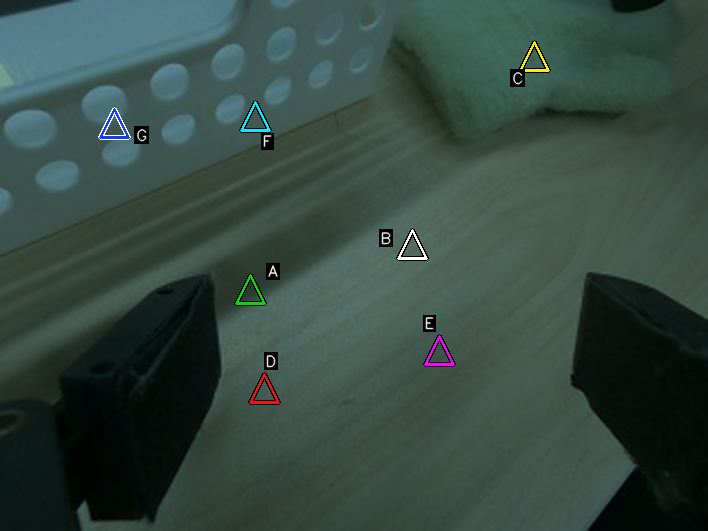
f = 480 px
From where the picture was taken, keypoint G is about 0.107 m away.
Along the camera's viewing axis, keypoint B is 0.143 m out.
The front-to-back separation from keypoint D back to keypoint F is 0.020 m.
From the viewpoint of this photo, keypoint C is 0.187 m away.
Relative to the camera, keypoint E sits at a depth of 0.128 m.
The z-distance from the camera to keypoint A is 0.128 m.
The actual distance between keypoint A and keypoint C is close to 0.145 m.
